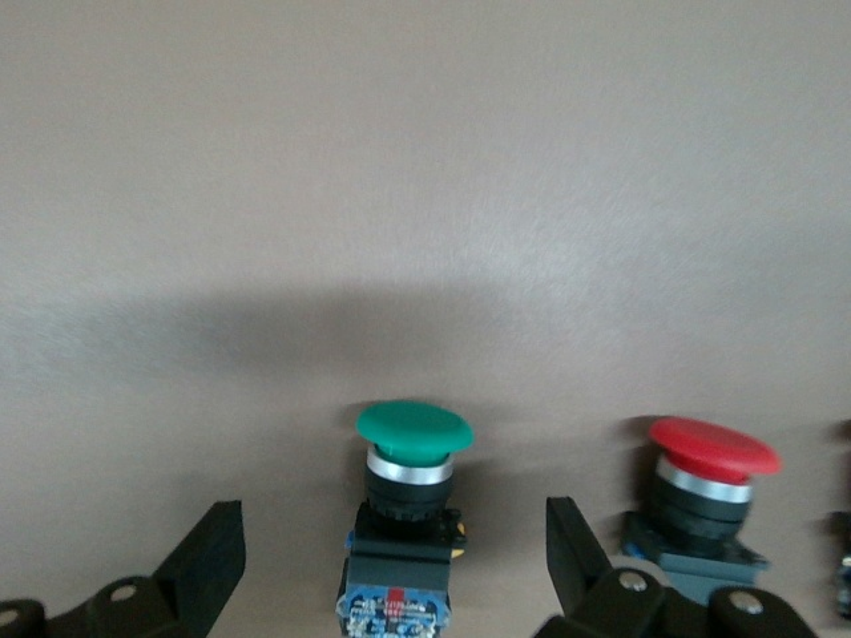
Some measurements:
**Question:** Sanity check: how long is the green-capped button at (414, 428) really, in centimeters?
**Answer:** 3.6 centimeters or so.

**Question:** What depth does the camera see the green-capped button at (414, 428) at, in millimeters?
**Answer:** About 165 millimeters from the camera.

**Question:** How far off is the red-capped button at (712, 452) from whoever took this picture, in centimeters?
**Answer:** It's 15.9 centimeters away.

